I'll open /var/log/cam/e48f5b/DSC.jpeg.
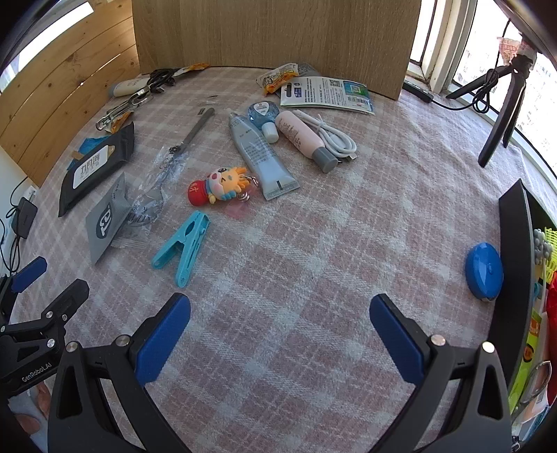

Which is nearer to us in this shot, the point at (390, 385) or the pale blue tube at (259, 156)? point at (390, 385)
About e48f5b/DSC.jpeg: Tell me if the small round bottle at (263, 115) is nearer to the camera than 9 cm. no
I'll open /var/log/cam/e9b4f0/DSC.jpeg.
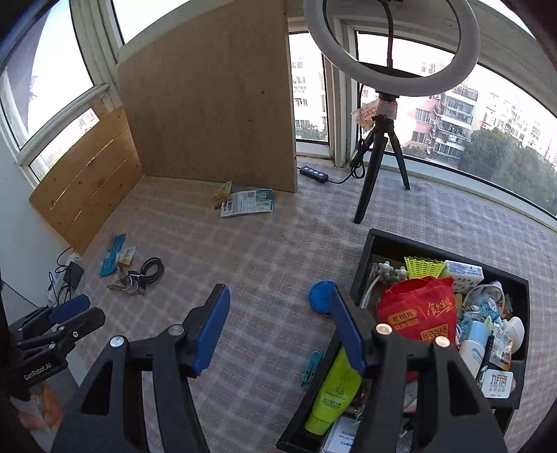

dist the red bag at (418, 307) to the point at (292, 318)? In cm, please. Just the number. 16.9
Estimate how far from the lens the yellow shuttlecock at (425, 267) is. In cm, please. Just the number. 23.3
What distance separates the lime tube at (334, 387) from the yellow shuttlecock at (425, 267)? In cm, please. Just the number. 18.7
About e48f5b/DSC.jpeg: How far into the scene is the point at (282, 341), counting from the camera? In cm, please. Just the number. 11.9
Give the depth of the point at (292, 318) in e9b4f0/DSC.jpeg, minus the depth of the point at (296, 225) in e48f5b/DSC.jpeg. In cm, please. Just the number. 13.5
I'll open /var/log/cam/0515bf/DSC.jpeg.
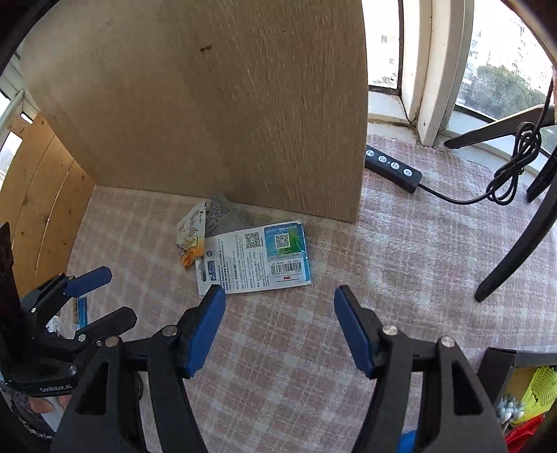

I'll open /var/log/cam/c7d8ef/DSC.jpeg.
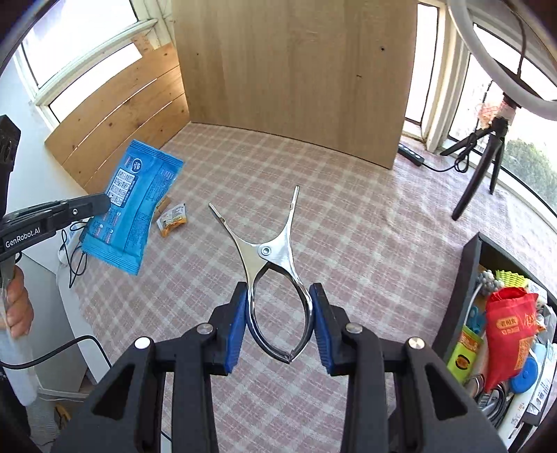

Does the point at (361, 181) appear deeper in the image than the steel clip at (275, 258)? yes
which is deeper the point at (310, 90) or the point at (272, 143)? point at (272, 143)
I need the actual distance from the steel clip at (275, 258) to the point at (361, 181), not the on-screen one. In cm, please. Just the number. 25.5
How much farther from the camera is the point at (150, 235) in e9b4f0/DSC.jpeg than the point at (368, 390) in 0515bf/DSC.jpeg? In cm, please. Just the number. 30.8
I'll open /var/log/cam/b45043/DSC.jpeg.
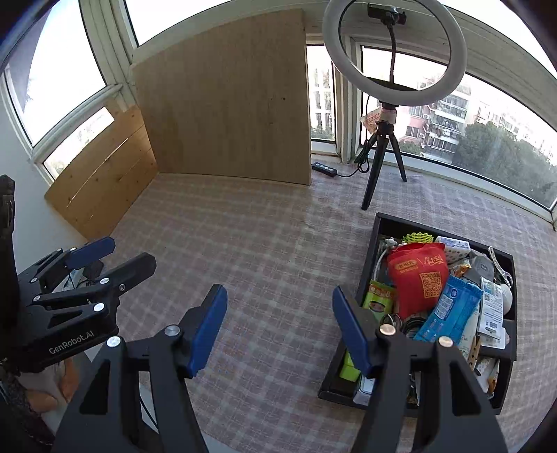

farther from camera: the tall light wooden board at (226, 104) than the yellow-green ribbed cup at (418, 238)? yes
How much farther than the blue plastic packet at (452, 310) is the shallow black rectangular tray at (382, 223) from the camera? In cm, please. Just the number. 15.7
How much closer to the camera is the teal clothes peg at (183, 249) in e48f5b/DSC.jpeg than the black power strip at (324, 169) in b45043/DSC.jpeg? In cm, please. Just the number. 36.0
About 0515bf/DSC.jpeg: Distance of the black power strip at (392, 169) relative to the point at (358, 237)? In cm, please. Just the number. 7.1
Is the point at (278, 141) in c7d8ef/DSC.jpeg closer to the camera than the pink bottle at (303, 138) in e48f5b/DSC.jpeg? no
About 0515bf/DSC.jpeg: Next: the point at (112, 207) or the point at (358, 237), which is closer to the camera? point at (358, 237)
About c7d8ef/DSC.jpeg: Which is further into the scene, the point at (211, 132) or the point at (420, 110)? point at (211, 132)
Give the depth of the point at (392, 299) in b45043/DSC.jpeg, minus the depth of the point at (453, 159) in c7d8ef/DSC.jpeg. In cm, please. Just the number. -4.5
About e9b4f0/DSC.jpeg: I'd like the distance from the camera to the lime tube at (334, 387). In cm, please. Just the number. 18.8
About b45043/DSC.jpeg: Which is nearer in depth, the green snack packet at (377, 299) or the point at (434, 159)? green snack packet at (377, 299)
